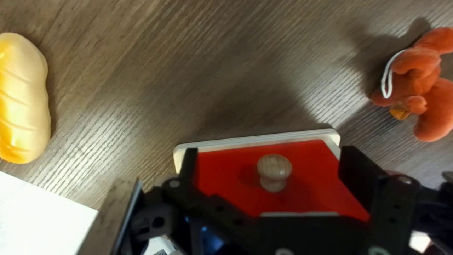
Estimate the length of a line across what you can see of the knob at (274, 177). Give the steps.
Physical size ≈ 2.5 cm
Opposite edges: (274, 154), (274, 192)
Size in pixels = 192 - 154 = 38 px
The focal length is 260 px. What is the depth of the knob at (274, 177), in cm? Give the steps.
Distance from the camera = focal length * physical size / size in pixels = 260 * 2.5 / 38 = 17.1 cm
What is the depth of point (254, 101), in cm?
21.0
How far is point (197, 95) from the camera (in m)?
0.20
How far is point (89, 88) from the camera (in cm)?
19.2
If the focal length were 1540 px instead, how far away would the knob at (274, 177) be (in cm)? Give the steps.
Distance from the camera = focal length * physical size / size in pixels = 1540 * 2.5 / 38 = 101.3 cm
